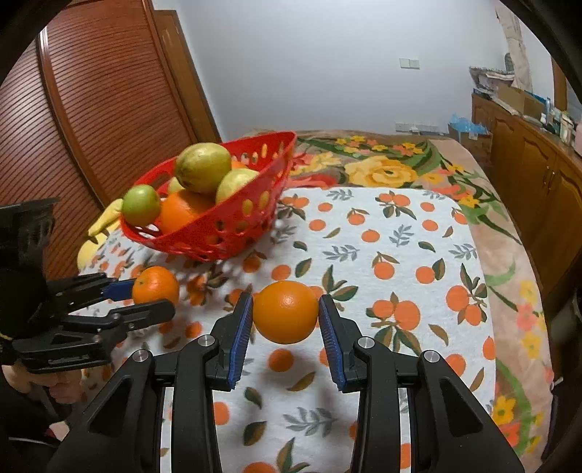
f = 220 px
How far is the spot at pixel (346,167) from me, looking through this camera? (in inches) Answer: 35.7 in.
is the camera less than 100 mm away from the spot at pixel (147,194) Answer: No.
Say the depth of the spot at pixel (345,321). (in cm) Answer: 9.4 cm.
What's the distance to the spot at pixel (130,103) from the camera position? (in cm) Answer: 73.9 cm.
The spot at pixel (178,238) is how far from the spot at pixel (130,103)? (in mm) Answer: 1098 mm.
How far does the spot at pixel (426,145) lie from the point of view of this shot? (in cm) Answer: 91.6 cm.
